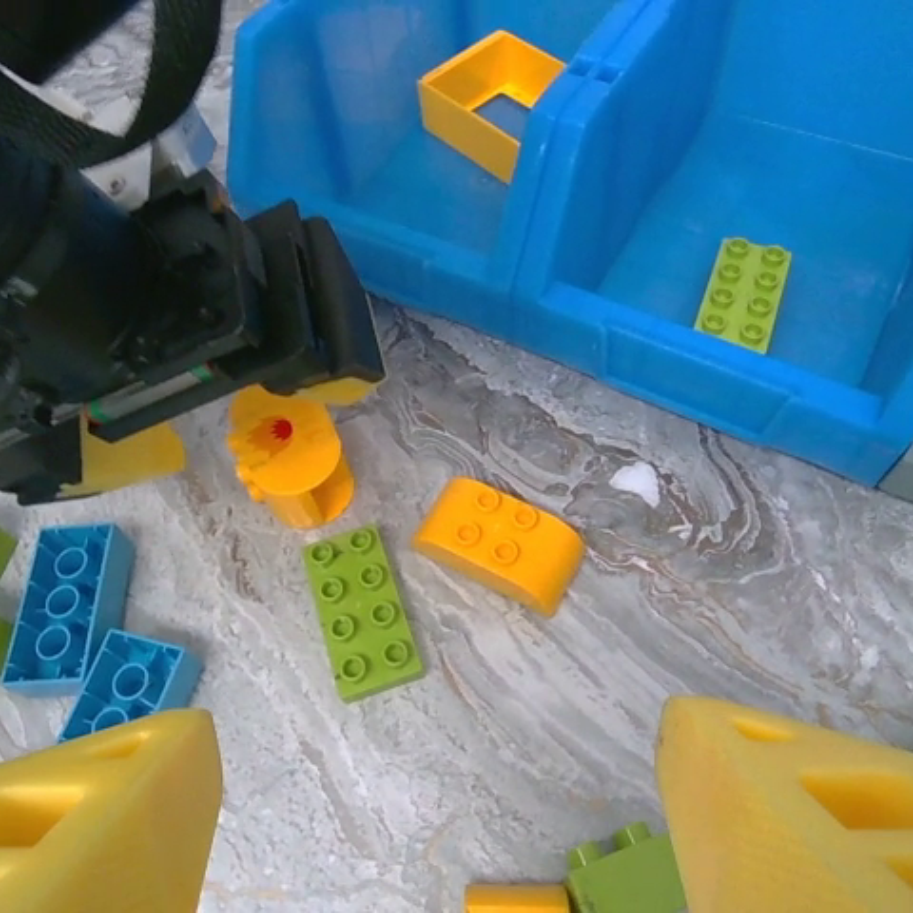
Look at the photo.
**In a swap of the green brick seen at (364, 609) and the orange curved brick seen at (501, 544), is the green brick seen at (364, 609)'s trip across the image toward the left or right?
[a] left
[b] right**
b

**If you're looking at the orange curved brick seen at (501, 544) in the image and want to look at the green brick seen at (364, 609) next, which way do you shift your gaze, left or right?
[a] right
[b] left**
b

